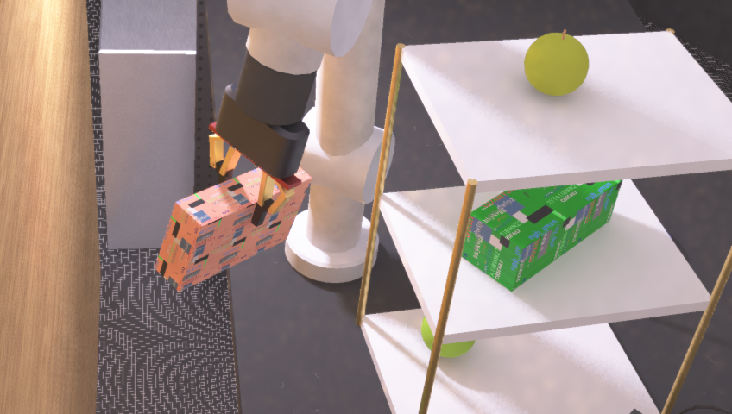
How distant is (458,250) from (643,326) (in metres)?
0.55

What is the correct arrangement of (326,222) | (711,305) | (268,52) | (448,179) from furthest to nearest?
(448,179), (326,222), (711,305), (268,52)

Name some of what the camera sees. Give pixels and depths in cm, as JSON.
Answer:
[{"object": "box", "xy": [223, 228], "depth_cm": 118.4}]

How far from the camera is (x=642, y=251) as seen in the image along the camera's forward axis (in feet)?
4.42

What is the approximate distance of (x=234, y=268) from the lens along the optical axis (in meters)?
1.57

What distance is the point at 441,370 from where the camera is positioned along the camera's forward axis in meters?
1.45

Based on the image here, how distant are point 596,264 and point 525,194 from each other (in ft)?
0.39

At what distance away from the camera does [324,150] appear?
4.799ft

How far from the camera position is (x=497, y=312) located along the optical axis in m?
1.24

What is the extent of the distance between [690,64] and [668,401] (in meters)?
0.41

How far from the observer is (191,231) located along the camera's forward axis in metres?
1.16

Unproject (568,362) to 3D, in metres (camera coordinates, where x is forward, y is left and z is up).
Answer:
(1.485, -0.261, -0.201)

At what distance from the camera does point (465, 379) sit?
4.739 feet

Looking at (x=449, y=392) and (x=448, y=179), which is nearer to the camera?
(x=449, y=392)

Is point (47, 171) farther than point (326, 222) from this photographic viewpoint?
No

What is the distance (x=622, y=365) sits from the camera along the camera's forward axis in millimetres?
1492

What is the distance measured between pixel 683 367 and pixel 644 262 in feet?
0.46

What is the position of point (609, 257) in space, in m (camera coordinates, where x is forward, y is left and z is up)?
(1.334, -0.282, -0.058)
